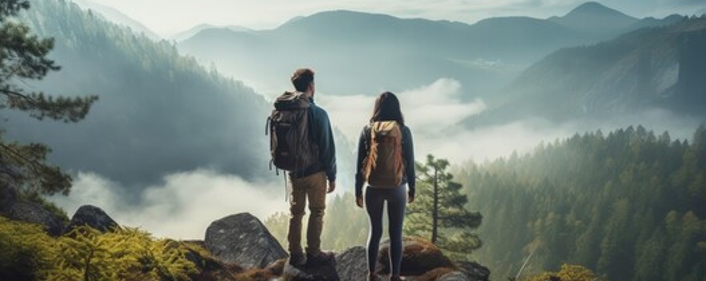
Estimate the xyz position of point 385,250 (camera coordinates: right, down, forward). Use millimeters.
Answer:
(583, 2014, 9094)

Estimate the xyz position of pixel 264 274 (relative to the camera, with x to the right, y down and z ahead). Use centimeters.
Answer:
(-159, 241, 886)

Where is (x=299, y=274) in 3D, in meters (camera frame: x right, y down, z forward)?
(-0.83, 2.08, 7.68)

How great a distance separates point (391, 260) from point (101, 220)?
527cm

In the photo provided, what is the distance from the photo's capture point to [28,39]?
42.1ft

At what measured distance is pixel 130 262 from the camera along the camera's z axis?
504 cm

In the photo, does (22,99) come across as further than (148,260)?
Yes

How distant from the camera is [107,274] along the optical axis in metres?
4.49

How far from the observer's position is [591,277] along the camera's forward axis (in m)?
8.41

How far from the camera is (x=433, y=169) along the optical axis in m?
25.7

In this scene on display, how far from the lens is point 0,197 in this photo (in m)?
11.5

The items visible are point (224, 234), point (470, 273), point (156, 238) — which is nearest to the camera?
point (156, 238)

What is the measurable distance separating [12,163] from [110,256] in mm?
10537

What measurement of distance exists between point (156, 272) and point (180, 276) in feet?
1.72

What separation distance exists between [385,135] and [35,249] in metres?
4.67

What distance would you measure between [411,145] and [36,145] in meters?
11.8

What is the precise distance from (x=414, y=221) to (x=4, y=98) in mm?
20315

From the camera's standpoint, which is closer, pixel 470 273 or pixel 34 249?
pixel 34 249

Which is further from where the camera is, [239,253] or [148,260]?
[239,253]

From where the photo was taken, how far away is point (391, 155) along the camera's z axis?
754 cm

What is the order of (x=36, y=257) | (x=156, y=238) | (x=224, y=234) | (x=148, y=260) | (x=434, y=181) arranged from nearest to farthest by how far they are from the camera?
(x=36, y=257), (x=148, y=260), (x=156, y=238), (x=224, y=234), (x=434, y=181)

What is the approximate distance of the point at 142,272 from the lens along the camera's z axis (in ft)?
17.5

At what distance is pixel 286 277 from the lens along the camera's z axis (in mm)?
7960
